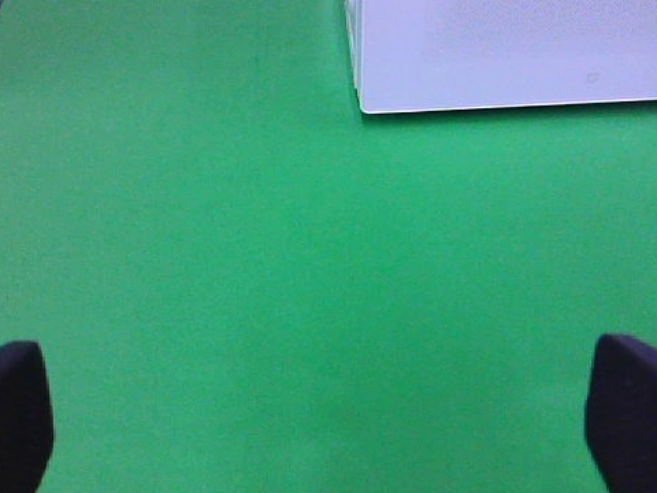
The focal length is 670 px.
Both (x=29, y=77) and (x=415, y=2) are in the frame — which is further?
(x=29, y=77)

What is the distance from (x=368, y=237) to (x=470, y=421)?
146 mm

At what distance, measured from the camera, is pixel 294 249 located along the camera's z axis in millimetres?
467

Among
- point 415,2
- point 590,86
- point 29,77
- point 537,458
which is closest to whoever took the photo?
point 537,458

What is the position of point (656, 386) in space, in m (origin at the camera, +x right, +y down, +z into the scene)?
(0.048, 0.021, 0.102)

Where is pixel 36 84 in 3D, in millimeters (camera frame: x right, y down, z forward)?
(-264, -147, 605)

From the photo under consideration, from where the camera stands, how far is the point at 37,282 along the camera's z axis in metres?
0.45

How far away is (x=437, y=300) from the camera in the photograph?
436 millimetres

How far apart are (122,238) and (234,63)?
0.22 metres

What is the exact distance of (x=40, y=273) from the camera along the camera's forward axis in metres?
0.46

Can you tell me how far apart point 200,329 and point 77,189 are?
0.17 meters

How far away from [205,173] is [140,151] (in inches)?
2.47

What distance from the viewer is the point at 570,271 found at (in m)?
0.45

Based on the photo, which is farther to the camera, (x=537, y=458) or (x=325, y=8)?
(x=325, y=8)

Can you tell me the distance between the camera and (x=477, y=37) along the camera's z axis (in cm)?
49.5

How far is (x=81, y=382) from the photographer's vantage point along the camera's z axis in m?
0.40

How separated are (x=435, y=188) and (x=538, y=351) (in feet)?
0.48

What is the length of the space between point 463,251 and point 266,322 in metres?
0.14

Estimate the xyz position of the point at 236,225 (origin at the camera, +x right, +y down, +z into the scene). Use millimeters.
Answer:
(-66, -15, 483)

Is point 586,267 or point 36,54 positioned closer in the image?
point 586,267

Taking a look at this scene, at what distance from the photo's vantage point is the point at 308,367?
0.41 meters

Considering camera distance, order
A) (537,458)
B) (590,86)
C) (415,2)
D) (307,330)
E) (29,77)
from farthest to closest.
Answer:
(29,77) > (590,86) > (415,2) > (307,330) > (537,458)

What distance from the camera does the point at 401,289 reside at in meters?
0.44
